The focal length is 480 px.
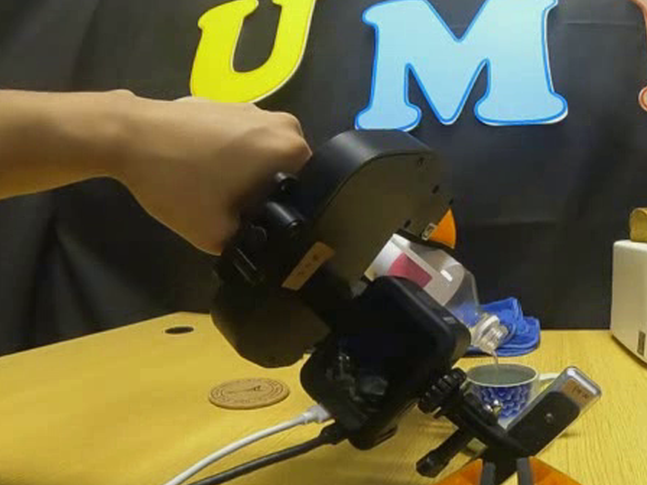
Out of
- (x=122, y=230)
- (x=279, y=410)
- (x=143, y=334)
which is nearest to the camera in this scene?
(x=279, y=410)

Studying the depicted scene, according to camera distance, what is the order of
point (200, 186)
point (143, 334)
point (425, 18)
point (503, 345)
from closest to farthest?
point (200, 186) → point (503, 345) → point (425, 18) → point (143, 334)

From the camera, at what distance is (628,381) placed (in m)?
0.393

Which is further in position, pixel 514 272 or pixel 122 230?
pixel 122 230

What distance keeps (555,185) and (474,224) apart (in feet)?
0.484

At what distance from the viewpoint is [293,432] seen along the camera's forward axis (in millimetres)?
388

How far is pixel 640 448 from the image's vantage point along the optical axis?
0.256 m

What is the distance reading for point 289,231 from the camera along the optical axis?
6.68 inches

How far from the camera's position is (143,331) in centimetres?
86.0

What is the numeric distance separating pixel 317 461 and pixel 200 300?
28.43 inches

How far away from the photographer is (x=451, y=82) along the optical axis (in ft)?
2.308

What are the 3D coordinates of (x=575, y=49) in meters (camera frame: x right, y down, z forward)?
(0.384, -0.377, 0.620)

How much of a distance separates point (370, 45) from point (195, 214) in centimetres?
69.6

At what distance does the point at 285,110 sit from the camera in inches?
32.38

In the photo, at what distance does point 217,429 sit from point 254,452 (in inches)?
2.68

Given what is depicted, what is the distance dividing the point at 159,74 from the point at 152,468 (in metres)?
0.893

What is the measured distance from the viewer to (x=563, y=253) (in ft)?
2.120

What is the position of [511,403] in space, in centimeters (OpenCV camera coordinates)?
(12.9, 13.4, 29.4)

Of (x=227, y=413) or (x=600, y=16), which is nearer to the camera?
(x=227, y=413)

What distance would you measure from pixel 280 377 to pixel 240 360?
110mm

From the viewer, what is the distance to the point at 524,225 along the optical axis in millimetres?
667

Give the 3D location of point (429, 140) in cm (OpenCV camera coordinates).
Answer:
(16.4, -18.8, 71.9)

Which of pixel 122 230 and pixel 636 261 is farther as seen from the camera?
pixel 122 230
